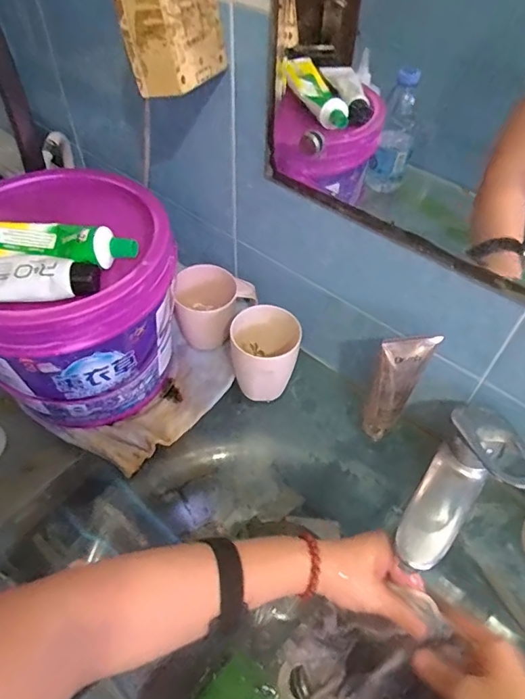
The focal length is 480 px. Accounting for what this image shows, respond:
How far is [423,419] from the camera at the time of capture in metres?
0.557

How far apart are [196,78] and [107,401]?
330mm

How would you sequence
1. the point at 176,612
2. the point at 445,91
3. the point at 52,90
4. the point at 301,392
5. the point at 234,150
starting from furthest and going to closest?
1. the point at 445,91
2. the point at 52,90
3. the point at 301,392
4. the point at 234,150
5. the point at 176,612

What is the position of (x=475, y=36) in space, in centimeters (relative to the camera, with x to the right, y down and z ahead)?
(73.9, -108.7, 167.1)

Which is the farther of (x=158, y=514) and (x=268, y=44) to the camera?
(x=158, y=514)

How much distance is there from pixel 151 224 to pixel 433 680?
481 millimetres

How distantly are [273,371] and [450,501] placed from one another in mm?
215

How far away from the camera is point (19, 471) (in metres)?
0.582

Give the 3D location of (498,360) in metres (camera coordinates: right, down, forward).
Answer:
(0.221, 0.010, 0.449)

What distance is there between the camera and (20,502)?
1.793 feet

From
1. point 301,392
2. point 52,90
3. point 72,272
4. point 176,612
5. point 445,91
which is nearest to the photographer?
point 176,612

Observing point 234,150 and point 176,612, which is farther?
point 234,150

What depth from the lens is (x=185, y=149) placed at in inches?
23.00

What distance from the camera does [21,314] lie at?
39.7 cm

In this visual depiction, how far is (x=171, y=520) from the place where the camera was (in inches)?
21.83

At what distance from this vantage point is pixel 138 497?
0.540 metres

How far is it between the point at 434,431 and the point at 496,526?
0.115m

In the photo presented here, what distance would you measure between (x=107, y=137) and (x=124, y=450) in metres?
0.583

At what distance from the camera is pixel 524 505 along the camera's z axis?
517 millimetres

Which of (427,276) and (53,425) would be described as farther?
(53,425)

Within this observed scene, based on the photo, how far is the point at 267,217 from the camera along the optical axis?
55.9 centimetres

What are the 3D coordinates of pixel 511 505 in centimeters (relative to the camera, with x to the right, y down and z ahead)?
(27.0, 17.0, 52.3)

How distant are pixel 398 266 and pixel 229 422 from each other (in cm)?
26.9
